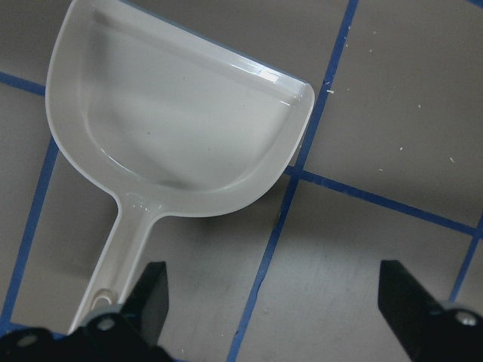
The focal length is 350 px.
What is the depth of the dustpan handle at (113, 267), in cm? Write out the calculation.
Actual size ≈ 3.1 cm
Endpoints: (97, 262), (133, 275)
Size in the image = sqrt((133 - 97)^2 + (275 - 262)^2) = 38 px
Distance from the camera = focal length * actual size / size in the image = 350 * 3.1 / 38 = 28.6 cm
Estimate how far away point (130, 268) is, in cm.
29.4
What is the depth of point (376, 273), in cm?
40.8
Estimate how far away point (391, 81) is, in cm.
38.2
